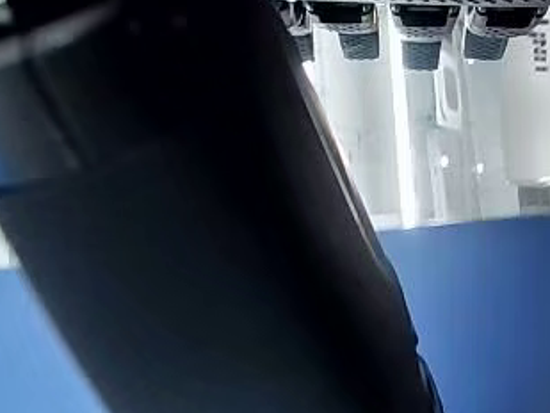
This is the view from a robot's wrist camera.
Please tell me the depth of the spot at <299, 66> as seen from the camera. Round it.
6 cm.
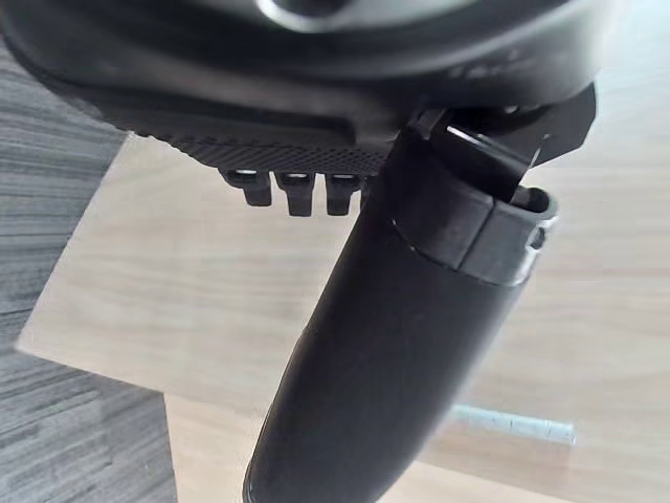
Please tell me the depth of the spot at <415, 398> as seen from the camera. Round it.
5 cm.
